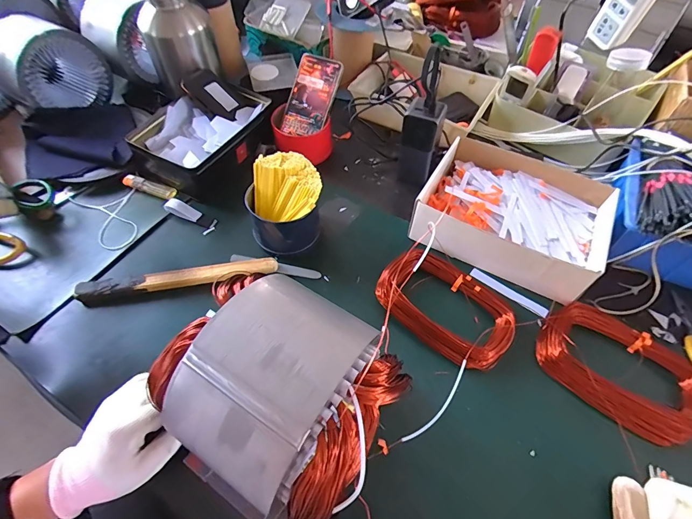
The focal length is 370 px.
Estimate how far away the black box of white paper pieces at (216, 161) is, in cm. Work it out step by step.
Edge pixels: (126, 141), (271, 102)
Physical span ≈ 25.5 cm
Span in pixels = √((271 − 126)² + (141 − 102)²) = 150 px
Distance from the camera = focal length × physical span / span in pixels = 370 × 25.5 / 150 = 62.9 cm
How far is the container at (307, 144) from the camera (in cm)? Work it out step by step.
Edge pixels: (271, 126), (332, 144)
Physical span ≈ 11.2 cm
Span in pixels = √((332 − 271)² + (144 − 126)²) = 64 px
Distance from the camera = focal length × physical span / span in pixels = 370 × 11.2 / 64 = 64.8 cm
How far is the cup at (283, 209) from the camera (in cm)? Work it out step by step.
Edge pixels: (280, 151), (280, 255)
Physical span ≈ 14.9 cm
Span in pixels = 255 − 151 = 104 px
Distance from the camera = focal length × physical span / span in pixels = 370 × 14.9 / 104 = 53.0 cm
